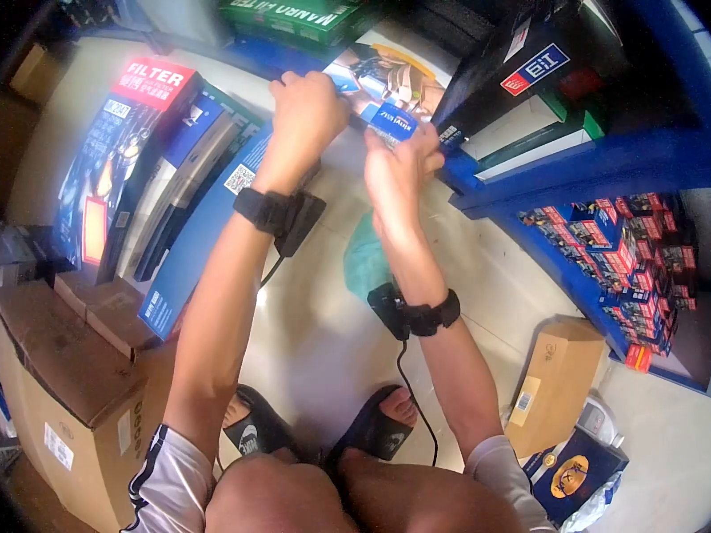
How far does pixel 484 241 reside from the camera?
0.550 meters

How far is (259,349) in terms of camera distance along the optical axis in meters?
0.504

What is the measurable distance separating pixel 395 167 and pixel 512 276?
47.1 cm

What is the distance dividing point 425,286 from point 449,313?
0.131 ft

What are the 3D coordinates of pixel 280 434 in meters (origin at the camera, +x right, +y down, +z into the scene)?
(-0.157, 0.339, 0.466)

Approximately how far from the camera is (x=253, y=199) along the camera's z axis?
0.770 feet

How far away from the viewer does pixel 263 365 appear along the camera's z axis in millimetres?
505

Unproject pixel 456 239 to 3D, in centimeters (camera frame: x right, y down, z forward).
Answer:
(20.9, -5.8, 53.7)

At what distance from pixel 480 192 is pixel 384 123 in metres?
0.223

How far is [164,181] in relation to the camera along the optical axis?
24.0cm

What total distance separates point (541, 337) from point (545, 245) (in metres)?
0.228

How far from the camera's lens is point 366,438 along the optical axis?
1.561 feet

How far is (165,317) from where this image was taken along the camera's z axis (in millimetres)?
300

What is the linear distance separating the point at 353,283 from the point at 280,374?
0.238 m

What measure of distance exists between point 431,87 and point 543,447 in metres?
0.913

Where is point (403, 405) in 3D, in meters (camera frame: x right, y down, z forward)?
(0.098, 0.288, 0.508)

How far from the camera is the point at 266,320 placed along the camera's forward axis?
50.6 cm

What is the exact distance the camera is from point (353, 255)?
0.473 m
